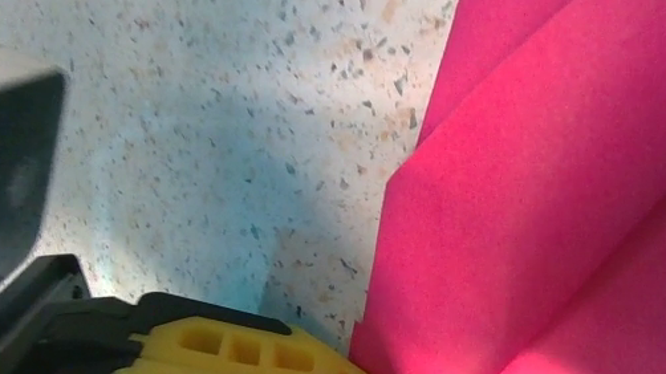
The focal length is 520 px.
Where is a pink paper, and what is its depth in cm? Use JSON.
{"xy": [559, 151], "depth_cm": 10.0}
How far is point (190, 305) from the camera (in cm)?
13.8
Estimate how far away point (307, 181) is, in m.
0.15
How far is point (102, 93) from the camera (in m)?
0.21
